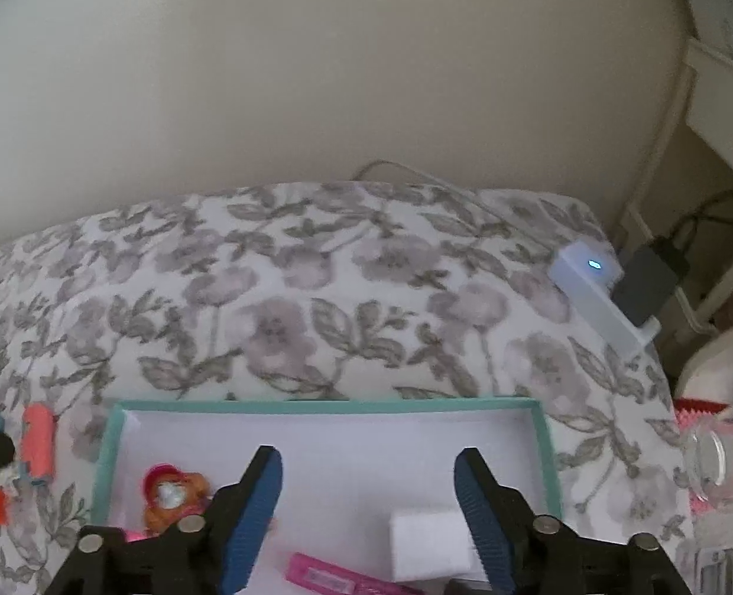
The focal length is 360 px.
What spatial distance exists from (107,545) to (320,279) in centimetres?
26.3

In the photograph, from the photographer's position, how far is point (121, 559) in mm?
52

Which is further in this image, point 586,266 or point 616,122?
point 616,122

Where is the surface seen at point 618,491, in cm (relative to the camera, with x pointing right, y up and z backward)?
(18.1, -12.8, -18.4)

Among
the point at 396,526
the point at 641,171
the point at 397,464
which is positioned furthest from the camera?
the point at 641,171

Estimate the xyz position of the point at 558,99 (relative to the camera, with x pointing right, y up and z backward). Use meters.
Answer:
(0.221, 0.243, -0.339)

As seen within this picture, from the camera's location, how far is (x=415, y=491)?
194mm

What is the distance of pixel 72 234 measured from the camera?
393mm

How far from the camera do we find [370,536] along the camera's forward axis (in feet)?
0.580

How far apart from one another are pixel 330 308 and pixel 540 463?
19.0cm

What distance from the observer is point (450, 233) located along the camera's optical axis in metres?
0.344

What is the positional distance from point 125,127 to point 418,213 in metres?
0.386

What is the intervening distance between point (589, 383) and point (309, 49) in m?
0.410

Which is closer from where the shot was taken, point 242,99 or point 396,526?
point 396,526

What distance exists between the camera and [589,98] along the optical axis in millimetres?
330

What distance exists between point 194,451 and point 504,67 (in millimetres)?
461

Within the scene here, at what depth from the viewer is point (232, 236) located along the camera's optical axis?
34.9 cm

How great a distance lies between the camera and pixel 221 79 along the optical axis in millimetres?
336

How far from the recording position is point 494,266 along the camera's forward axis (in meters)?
0.315

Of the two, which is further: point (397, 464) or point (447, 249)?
point (447, 249)

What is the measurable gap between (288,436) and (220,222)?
25.1 centimetres

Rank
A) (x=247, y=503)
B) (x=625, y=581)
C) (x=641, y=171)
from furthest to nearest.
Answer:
(x=641, y=171), (x=247, y=503), (x=625, y=581)

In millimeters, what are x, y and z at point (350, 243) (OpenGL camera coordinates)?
(-15, 50, -333)
